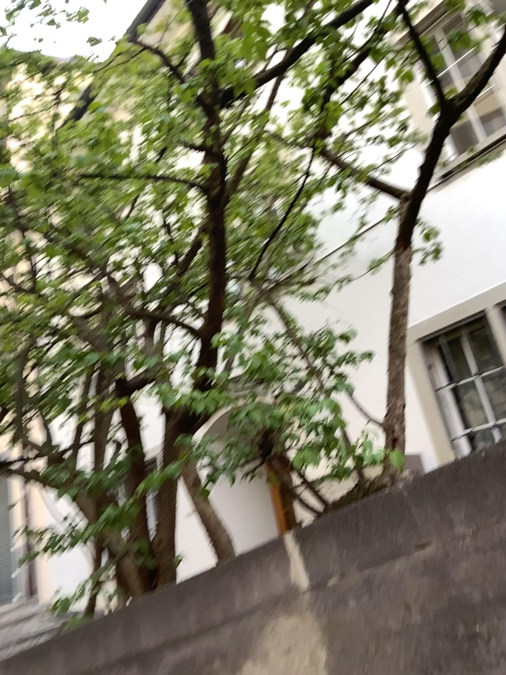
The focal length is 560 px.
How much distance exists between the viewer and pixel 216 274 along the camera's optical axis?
81.4 inches

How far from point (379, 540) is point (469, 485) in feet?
0.83

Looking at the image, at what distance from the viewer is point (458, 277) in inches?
180

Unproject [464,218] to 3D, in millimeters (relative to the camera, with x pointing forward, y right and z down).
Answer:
(4590, 1707, -950)

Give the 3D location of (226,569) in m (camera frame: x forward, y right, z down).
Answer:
(1.56, -0.08, 0.65)

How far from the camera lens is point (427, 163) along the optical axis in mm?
1816

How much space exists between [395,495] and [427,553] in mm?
139

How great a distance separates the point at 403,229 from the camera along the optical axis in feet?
6.68

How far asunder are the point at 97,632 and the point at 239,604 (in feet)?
2.04

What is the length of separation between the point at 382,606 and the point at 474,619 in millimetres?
206

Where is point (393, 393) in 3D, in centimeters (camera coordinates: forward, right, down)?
(191, 47, 19)

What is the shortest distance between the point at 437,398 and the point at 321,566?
12.0 ft

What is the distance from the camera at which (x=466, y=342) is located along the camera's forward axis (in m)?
4.59

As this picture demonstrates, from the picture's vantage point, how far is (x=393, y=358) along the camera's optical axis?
2.01 metres

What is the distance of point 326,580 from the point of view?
4.54 ft

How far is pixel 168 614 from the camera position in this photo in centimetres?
166

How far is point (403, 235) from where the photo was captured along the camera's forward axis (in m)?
2.06
